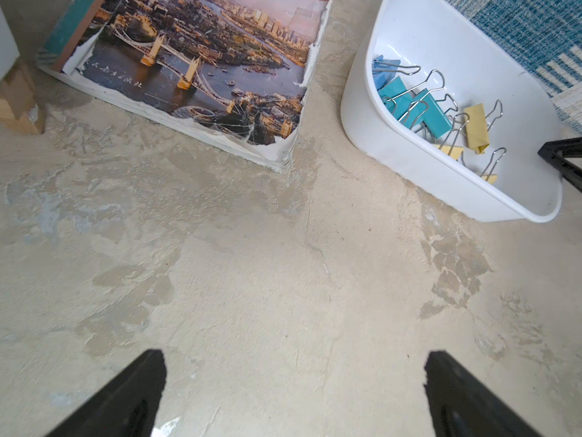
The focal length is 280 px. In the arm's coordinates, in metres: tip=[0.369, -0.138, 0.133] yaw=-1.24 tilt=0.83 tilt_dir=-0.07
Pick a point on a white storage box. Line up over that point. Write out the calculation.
White storage box: pixel (423, 34)
Where the gripper would land: (233, 327)
Gap right in the picture ≈ 0.167 m
Gap up in the picture ≈ 0.262 m
Picture right, in the arm's axes = (cos(yaw), sin(yaw)) = (cos(-1.24), sin(-1.24)) = (0.325, -0.946)
Picture up, in the arm's axes = (-sin(yaw), cos(yaw)) = (0.946, 0.325)
Move = gap right × picture right + gap up × picture up = 0.167 × (0.325, -0.946) + 0.262 × (0.946, 0.325) = (0.302, -0.073) m
New position = tip + move = (0.369, -0.138) + (0.302, -0.073) = (0.671, -0.211) m
Distance to move = √(0.302² + (-0.073)²) = 0.311 m
Already lined up (within 0.02 m)? 0.311 ≥ 0.02, so no
